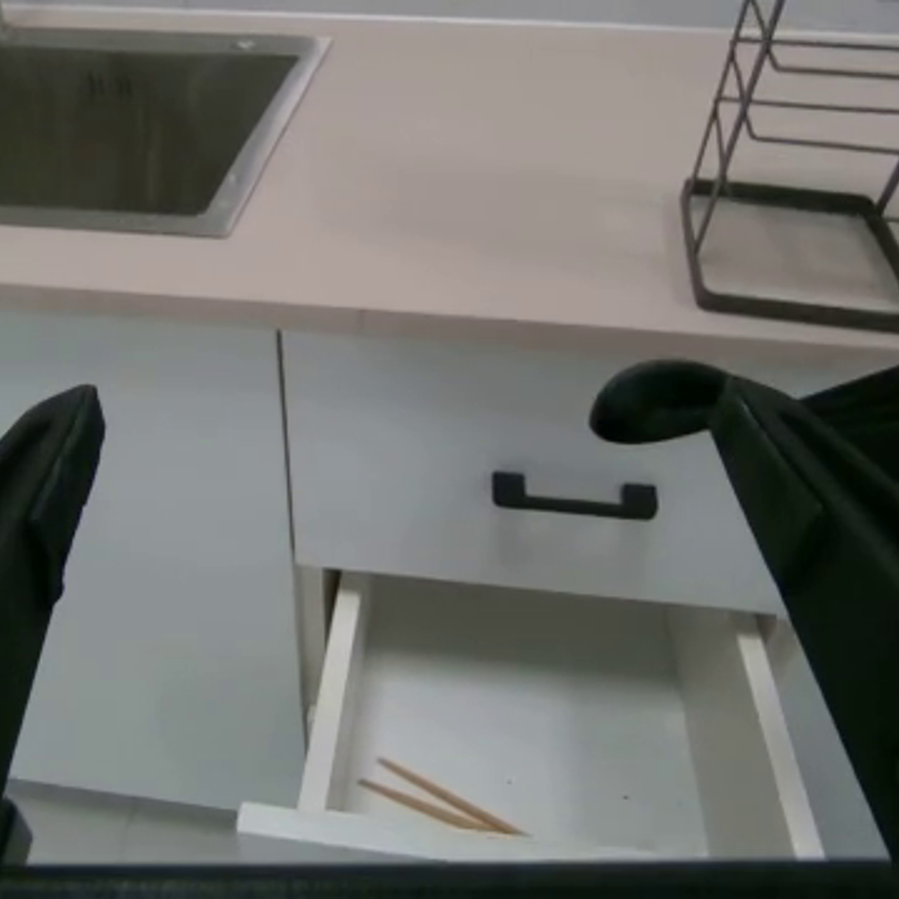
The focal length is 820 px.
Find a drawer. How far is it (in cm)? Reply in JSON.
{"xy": [583, 707], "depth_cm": 69.7}
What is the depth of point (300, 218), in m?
0.500
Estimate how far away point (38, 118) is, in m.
0.822
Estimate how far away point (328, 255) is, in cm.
46.5
